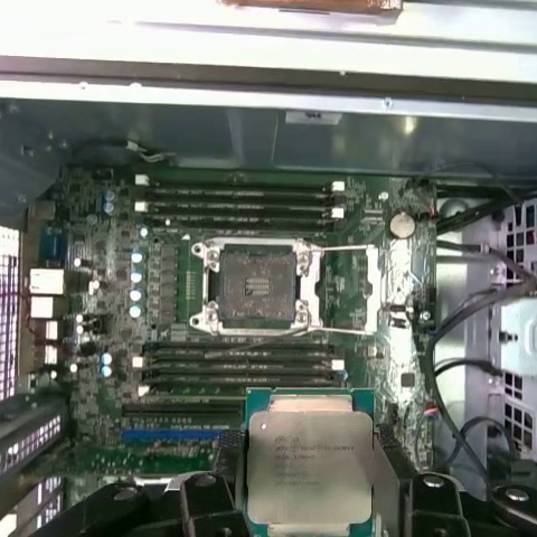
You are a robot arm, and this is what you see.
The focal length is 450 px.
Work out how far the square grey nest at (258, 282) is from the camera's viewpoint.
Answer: Around 13.7 inches.
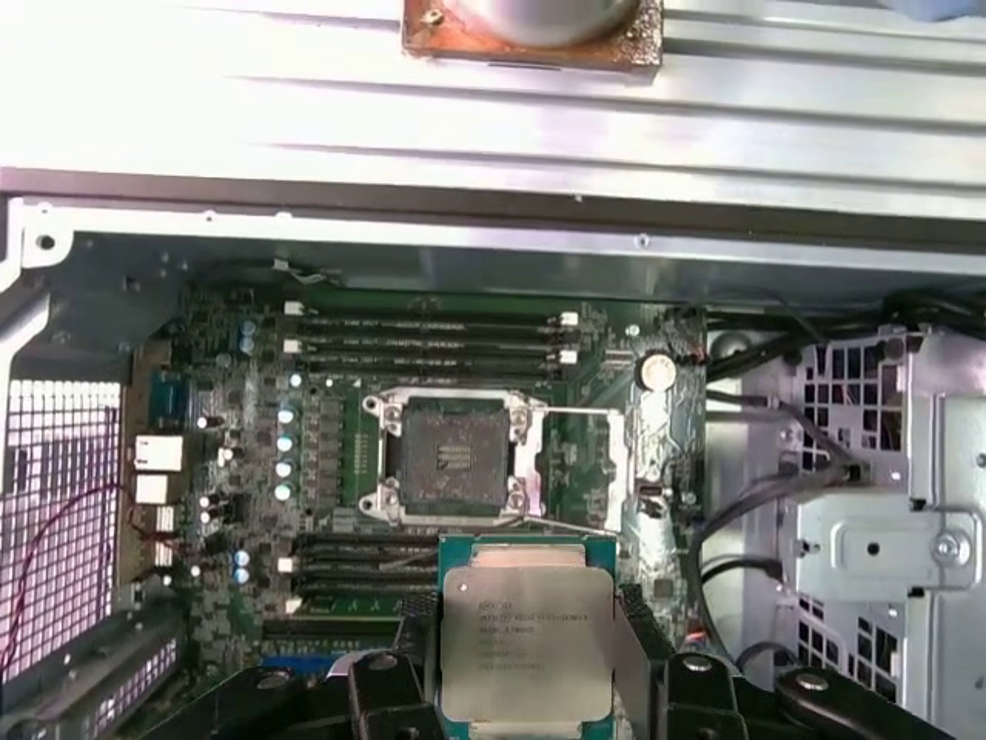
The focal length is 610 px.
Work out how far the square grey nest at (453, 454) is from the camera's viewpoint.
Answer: Around 13.4 inches.
